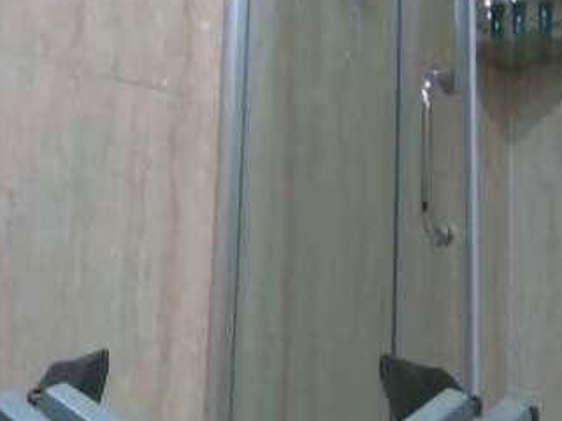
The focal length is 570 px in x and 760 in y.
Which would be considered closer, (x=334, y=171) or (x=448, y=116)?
(x=448, y=116)

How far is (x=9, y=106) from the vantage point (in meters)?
0.829

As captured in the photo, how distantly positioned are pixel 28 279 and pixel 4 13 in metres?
0.311

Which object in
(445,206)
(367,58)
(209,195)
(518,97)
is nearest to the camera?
(445,206)

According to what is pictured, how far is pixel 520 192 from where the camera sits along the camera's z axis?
1.555 metres

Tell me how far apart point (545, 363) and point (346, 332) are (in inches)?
34.43

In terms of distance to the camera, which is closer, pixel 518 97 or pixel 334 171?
pixel 334 171

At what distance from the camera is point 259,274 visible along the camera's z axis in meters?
0.992

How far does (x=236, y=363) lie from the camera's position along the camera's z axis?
99.9cm

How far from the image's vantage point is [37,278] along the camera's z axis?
0.845 meters

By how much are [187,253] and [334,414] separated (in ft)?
1.133

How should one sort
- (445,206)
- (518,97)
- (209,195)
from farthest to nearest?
(518,97), (209,195), (445,206)

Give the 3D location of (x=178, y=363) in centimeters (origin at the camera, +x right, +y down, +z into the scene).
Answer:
(-18.1, 19.9, 98.3)

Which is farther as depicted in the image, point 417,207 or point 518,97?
point 518,97

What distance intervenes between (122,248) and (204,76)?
28.3 centimetres

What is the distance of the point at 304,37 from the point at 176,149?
0.869 feet

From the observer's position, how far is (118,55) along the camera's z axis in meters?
0.934

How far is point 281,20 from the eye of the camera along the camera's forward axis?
1.033 metres

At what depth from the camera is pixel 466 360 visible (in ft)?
2.224

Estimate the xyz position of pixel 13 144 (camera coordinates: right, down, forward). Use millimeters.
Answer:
(-411, -75, 829)

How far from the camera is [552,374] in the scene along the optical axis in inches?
56.94

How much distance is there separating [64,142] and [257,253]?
0.354 metres

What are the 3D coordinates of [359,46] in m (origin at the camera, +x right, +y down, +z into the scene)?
(0.108, -0.175, 0.822)
